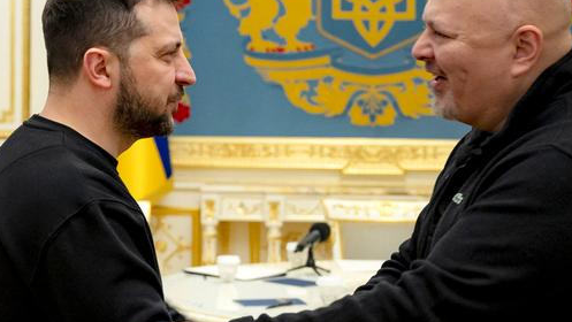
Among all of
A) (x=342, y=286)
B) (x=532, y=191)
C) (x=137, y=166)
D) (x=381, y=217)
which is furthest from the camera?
(x=137, y=166)

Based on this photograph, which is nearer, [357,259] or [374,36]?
[357,259]

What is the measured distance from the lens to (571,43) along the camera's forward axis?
1.45 m

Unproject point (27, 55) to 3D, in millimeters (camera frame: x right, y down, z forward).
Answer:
(-1398, -569, 4787)

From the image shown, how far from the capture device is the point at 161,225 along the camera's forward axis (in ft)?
16.1

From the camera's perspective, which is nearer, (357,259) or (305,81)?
(357,259)

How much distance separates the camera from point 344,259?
12.6 ft

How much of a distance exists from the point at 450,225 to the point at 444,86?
256 millimetres

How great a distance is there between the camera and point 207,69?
4915mm

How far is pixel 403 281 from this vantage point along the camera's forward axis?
51.9 inches

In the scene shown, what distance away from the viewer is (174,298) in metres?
2.73

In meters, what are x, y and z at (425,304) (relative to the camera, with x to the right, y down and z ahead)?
(0.20, 0.21, 1.27)

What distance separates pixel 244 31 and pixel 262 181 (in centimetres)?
84

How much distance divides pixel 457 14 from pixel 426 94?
11.4ft

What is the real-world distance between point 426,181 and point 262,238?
0.97 meters

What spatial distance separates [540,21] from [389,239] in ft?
8.42

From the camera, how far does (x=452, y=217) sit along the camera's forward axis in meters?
1.45

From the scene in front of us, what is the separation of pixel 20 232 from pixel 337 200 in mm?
2723

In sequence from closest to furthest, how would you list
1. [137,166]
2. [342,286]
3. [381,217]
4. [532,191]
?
[532,191] → [342,286] → [381,217] → [137,166]

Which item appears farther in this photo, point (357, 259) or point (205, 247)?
point (205, 247)

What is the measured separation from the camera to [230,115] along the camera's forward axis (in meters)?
4.93

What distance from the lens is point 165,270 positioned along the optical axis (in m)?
4.94

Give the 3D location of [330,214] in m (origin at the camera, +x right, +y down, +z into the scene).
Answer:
(0.20, 0.24, 3.89)
